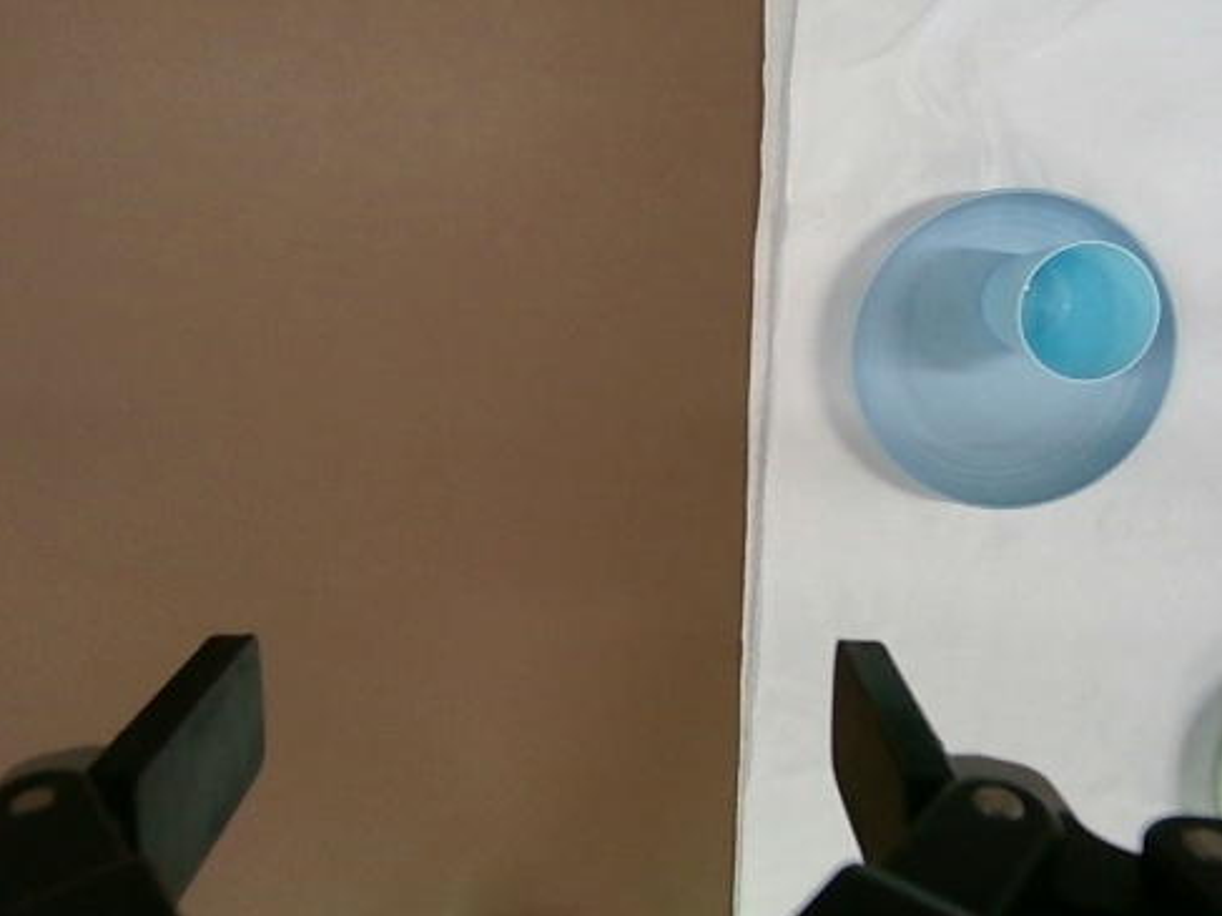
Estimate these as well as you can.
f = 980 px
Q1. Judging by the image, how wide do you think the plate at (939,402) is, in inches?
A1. About 7.7 inches.

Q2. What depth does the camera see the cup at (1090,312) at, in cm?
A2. It's about 56.8 centimetres away.

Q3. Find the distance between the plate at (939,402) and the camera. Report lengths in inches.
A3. Looks like 24.0 inches.

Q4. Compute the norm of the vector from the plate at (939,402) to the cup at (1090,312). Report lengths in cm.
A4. 10.2 centimetres

